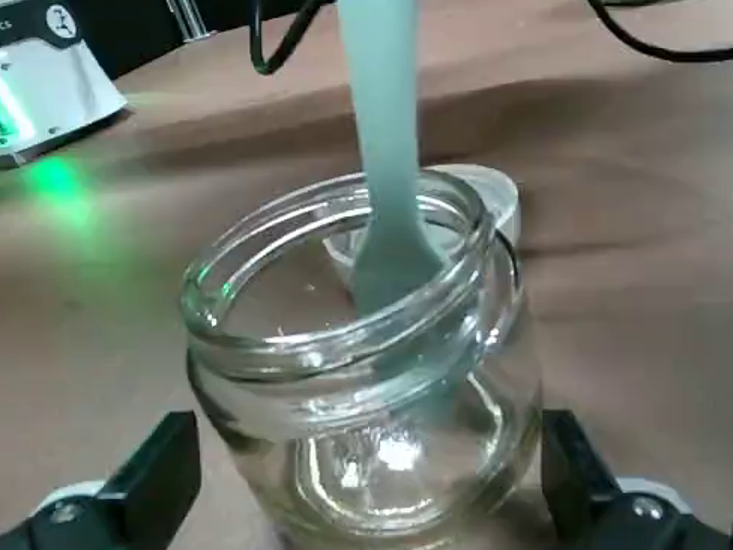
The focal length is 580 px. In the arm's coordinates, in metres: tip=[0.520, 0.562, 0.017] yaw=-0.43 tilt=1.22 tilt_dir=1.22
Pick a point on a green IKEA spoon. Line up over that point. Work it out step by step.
Green IKEA spoon: pixel (377, 75)
Spot straight below the gripper: (392, 464)
Error right in the picture ≈ 0.024 m, after correcting for the viewing angle (in raw pixels, the point is left of the landing spot)
Error up in the picture ≈ 0.015 m
Picture right, in the arm's axes = (cos(yaw), sin(yaw)) = (cos(-0.43), sin(-0.43)) = (0.909, -0.417)
Picture up, in the arm's axes = (-sin(yaw), cos(yaw)) = (0.417, 0.909)
Move = error right * picture right + error up * picture up = 0.024 * (0.909, -0.417) + 0.015 * (0.417, 0.909) = (0.028, 0.004) m
New position = tip + move = (0.520, 0.562) + (0.028, 0.004) = (0.548, 0.566) m
Distance to move = sqrt(0.028^2 + 0.004^2) = 0.028 m
Already lined up (within 0.02 m)? 0.028 >= 0.02, so no
